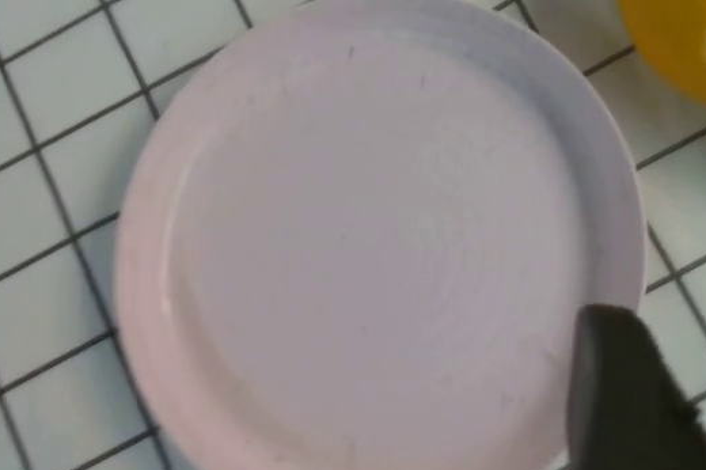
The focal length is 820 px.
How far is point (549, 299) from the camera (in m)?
0.30
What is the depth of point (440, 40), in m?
0.32
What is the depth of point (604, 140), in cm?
30.0
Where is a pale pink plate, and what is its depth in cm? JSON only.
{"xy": [367, 241], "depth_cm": 31.4}
